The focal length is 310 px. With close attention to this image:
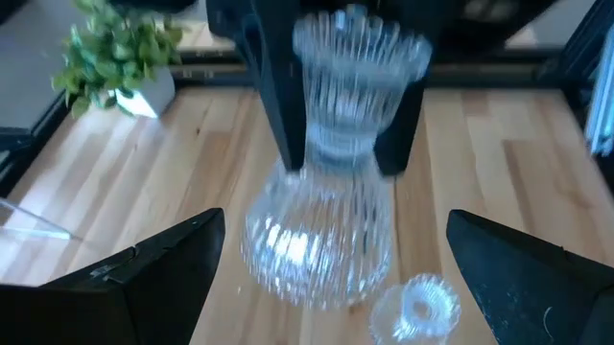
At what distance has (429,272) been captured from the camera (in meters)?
0.309

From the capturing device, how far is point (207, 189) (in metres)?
0.388

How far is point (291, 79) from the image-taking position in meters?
0.098

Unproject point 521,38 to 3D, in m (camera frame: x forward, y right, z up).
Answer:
(0.482, 0.334, 0.214)

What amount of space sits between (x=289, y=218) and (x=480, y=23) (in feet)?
0.410

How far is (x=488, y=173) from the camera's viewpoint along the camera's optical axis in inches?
14.39

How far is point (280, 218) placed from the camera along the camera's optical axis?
0.379 ft

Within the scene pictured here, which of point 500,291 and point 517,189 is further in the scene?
point 517,189

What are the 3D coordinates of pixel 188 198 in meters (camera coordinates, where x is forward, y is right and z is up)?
(0.383, -0.149, -0.030)

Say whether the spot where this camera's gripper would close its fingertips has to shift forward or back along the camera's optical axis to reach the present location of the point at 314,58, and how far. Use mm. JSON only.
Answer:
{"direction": "back", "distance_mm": 21}

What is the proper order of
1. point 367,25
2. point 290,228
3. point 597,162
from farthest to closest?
point 597,162 > point 290,228 > point 367,25

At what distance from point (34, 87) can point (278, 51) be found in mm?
2650

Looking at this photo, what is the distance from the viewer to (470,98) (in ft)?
1.430

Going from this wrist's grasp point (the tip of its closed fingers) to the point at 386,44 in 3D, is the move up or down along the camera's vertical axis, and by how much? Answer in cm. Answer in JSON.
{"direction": "up", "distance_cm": 5.7}

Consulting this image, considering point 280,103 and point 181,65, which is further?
point 181,65

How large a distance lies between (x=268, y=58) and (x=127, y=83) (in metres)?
0.354

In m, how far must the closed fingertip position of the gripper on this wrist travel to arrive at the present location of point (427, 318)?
0.149

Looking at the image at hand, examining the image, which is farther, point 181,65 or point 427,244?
point 181,65

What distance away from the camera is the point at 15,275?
1.132ft

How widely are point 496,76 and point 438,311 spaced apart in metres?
0.368

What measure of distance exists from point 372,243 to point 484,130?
0.358 metres

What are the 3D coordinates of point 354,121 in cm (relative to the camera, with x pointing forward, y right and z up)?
(9.6, 1.4, 1.7)

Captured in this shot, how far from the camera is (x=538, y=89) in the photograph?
0.431m

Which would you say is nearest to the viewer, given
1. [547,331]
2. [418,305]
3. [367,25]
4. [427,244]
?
[547,331]

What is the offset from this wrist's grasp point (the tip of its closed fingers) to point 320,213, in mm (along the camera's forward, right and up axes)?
(1, -6, 5)

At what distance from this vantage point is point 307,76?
0.307 ft

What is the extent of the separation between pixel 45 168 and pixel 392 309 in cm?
48.9
